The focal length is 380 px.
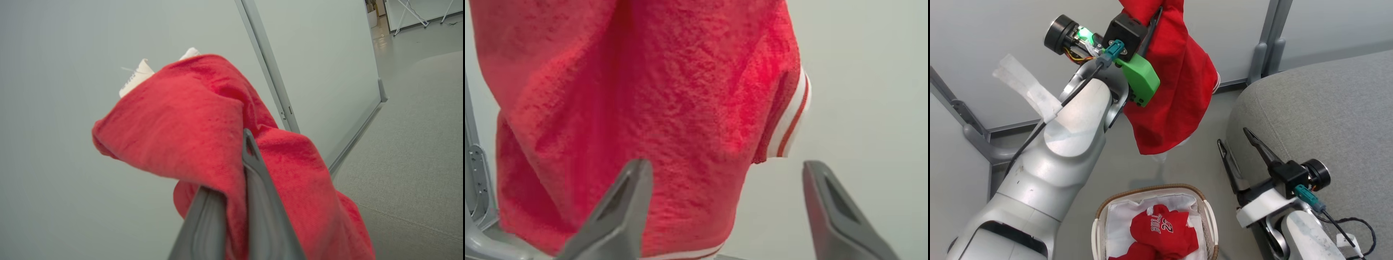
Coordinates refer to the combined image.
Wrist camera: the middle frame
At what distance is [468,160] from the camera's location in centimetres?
83.0

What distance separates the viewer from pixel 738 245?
2.467 ft

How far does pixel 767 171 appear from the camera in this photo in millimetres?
680

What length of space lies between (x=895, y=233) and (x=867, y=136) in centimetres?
19.7

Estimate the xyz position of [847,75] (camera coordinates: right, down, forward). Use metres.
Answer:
(0.240, -0.085, 0.593)

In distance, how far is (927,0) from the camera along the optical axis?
0.53m

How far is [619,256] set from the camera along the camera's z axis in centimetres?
8.6

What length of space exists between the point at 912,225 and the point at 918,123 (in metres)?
0.19

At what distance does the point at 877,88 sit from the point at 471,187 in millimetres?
846

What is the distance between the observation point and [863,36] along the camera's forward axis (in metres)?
0.57

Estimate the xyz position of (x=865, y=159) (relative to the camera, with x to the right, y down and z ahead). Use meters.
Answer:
(0.287, 0.050, 0.631)

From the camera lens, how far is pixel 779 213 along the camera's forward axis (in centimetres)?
70.9

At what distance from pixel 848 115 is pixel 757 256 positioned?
33.8 cm

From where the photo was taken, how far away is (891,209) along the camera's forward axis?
25.53 inches

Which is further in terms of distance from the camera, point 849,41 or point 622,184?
point 849,41

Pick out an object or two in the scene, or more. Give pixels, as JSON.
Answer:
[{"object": "hanging garment", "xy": [629, 39]}]
